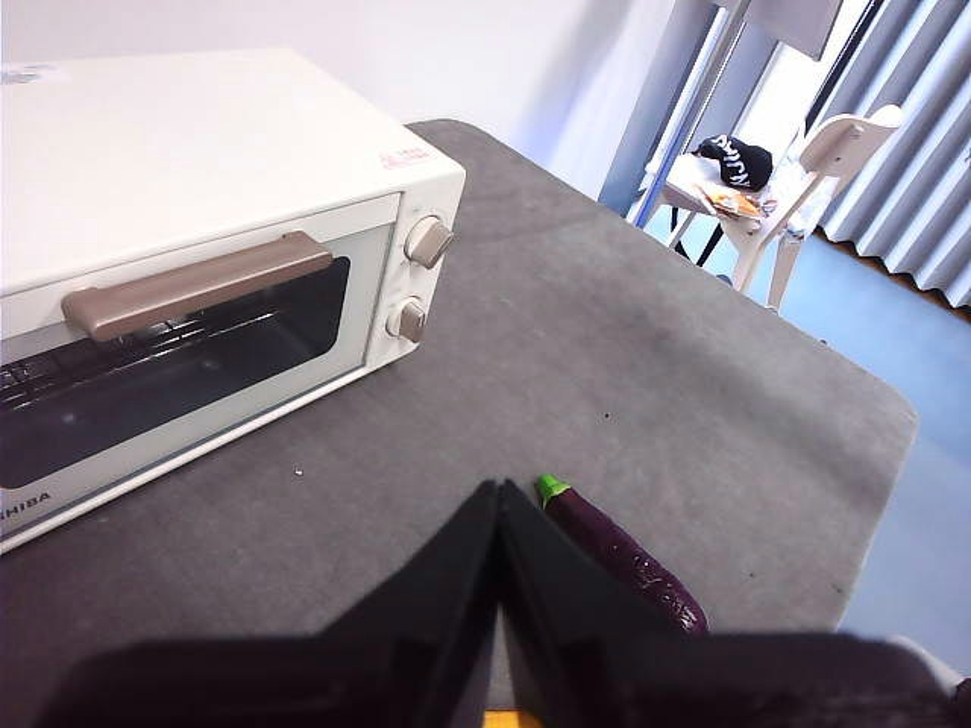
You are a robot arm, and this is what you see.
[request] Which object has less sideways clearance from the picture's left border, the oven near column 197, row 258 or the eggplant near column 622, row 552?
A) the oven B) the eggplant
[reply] A) the oven
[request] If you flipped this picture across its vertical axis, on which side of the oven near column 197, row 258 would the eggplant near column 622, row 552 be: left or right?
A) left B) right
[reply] A) left
